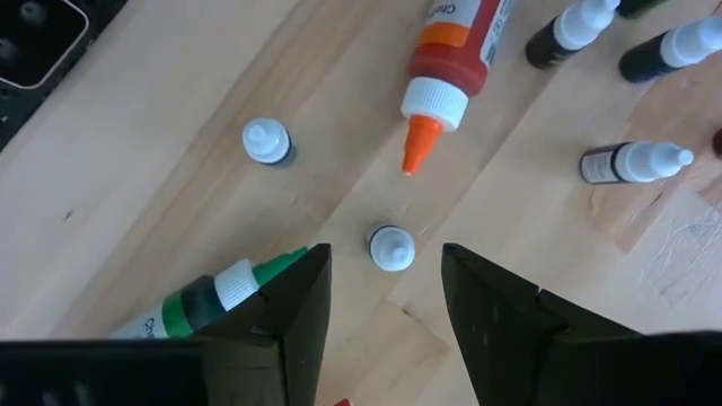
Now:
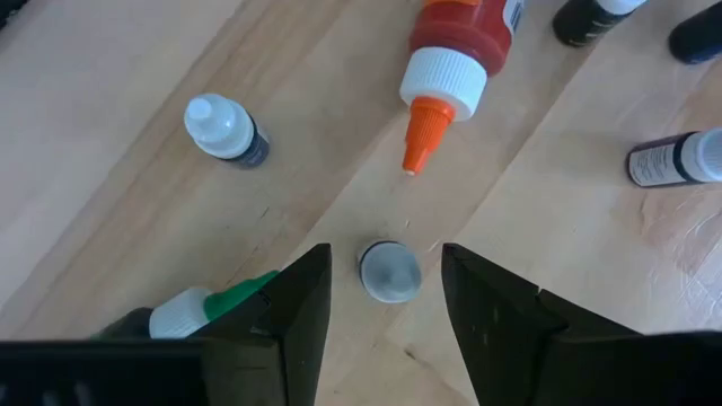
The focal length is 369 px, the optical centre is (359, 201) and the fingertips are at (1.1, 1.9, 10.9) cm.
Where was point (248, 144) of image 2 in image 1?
[285, 153]
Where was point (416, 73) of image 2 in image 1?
[413, 96]
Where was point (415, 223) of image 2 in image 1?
[412, 210]
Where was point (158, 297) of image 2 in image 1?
[214, 267]
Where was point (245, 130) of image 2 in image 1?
[284, 144]
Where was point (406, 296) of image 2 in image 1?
[405, 265]
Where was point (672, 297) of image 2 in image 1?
[611, 271]
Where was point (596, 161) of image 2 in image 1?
[555, 162]
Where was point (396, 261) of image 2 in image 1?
[397, 240]
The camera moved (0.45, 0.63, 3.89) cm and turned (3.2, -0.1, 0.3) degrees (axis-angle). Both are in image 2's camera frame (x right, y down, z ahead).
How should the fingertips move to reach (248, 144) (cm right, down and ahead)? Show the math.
Same point in image 1: (285, 153)
Lens distortion: small
Corrected for the turn = (285, 153) rotated by (-3.2, 0.1, -0.3) degrees = (286, 174)
Disparity in x = 286 - 248 = 38 px
Pixels from centre = 286 - 359 = -73 px
Depth = (focal length * move right - pixels from centre * move ahead) / disparity = (369 * 0.45 - (-73) * 3.89) / 38 = (166.05 - (-283.97)) / 38 = 450.02 / 38 = 11.8 cm
Right of the camera = (x - centre x) * depth / focal length = (248 - 359) * 11.8 / 369 = -3.5 cm
Down from the camera = (y - centre y) * depth / focal length = (144 - 201) * 11.8 / 369 = -1.8 cm
From the fingertips = (right, down, depth) - fingertips = (-3.5, -1.8, 11.8) - (1.1, 1.9, 10.9) = (-4.6, -3.7, 0.9) cm
If I closed now, would that point be between the fingertips? no
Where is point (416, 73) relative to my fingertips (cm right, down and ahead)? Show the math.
Same point in image 1: (413, 96)
Lens distortion: small
Corrected for the turn = (413, 96) rotated by (-3.2, 0.1, -0.3) degrees = (412, 118)
Disparity in y = 118 - 73 = 45 px
Pixels from centre = 118 - 201 = -83 px
Depth = (focal length * move down - pixels from centre * move ahead) / disparity = (369 * 0.63 - (-83) * 3.89) / 45 = (232.47 - (-322.87)) / 45 = 555.34 / 45 = 12.3 cm
Right of the camera = (x - centre x) * depth / focal length = (416 - 359) * 12.3 / 369 = 1.9 cm
Down from the camera = (y - centre y) * depth / focal length = (73 - 201) * 12.3 / 369 = -4.3 cm
From the fingertips = (right, down, depth) - fingertips = (1.9, -4.3, 12.3) - (1.1, 1.9, 10.9) = (0.8, -6.2, 1.4) cm
If I closed now, would that point be between the fingertips? no
